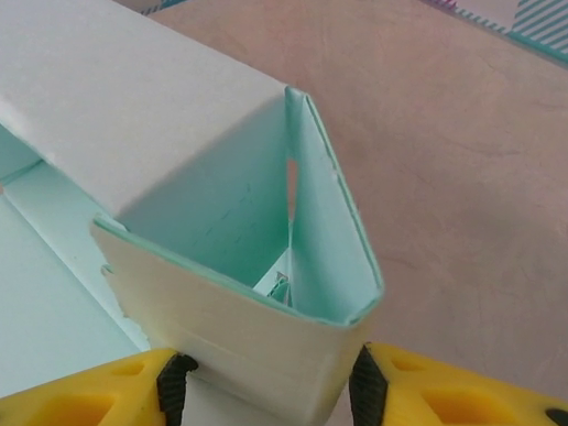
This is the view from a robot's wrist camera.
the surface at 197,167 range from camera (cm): 8.0
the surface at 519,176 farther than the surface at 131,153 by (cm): 26.6
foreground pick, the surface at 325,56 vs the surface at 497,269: surface at 497,269
